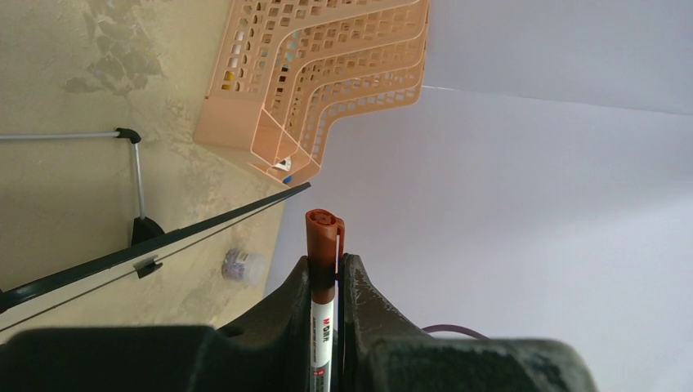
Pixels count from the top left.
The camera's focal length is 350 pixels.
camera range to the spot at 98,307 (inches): 14.8
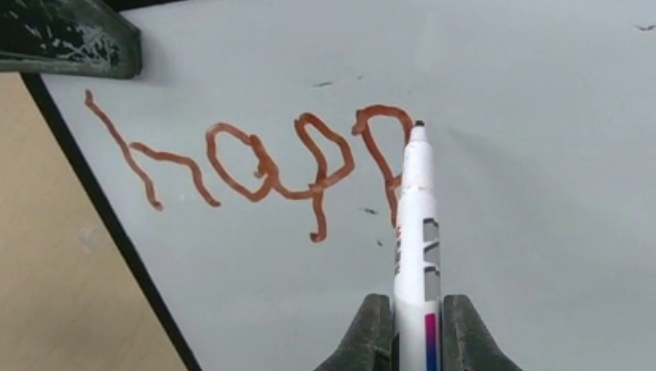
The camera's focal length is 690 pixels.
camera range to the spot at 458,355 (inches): 4.0
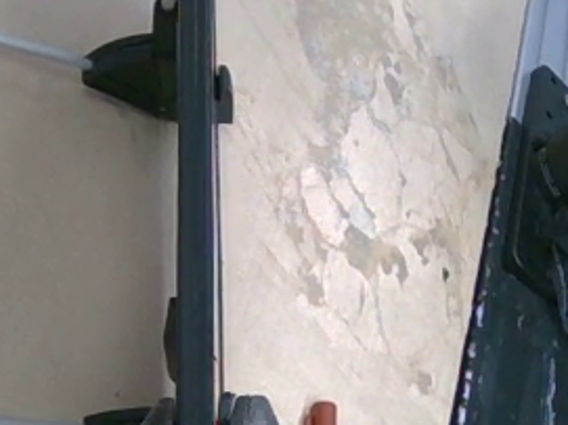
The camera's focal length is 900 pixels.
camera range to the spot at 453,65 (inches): 23.8
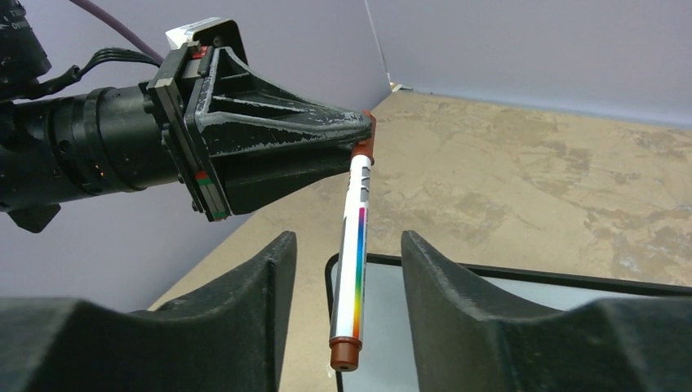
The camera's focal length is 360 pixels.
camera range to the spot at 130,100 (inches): 7.2
